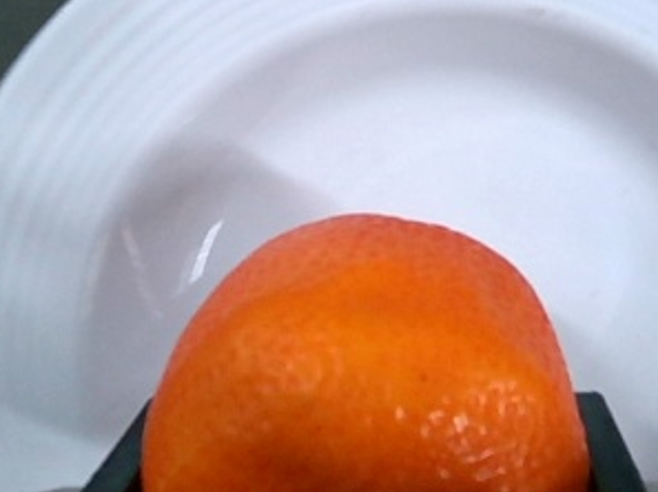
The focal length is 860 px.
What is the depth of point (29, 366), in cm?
17.8
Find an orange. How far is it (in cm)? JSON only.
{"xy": [366, 433], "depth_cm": 10.7}
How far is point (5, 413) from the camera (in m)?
0.178
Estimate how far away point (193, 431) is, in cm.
11.2
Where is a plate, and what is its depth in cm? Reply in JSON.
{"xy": [605, 45], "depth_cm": 18.1}
